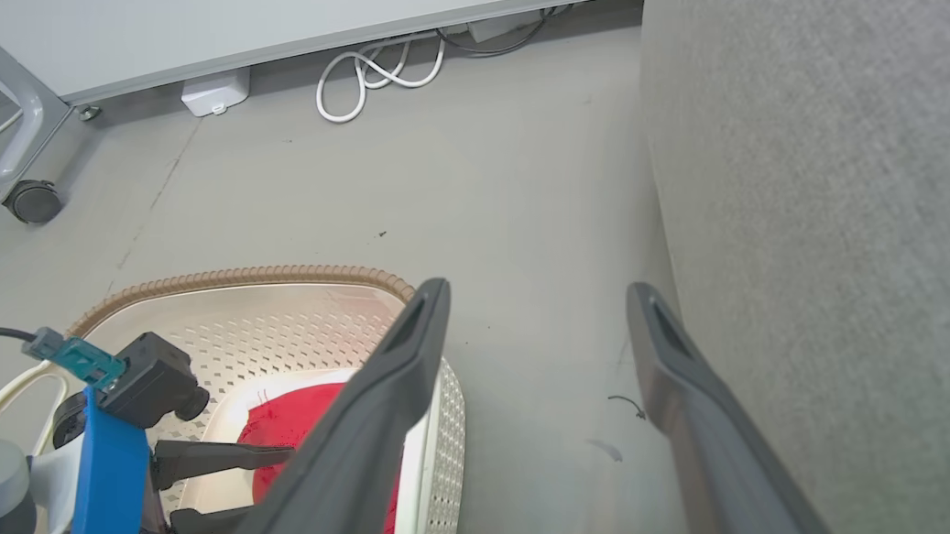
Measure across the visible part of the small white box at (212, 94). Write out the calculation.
Physical size: about 9.9 cm
Edges: (183, 101), (248, 87)
Size in pixels = sqrt((248 - 183)^2 + (101 - 87)^2) = 66 px
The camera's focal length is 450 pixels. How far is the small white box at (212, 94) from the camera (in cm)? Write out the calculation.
Depth = focal length * physical size / size in pixels = 450 * 9.9 / 66 = 67.5 cm
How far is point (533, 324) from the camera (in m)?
0.43
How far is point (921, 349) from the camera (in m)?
0.09
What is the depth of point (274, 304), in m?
0.33
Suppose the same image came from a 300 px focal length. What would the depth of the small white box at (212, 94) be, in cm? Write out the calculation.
Depth = focal length * physical size / size in pixels = 300 * 9.9 / 66 = 45.0 cm
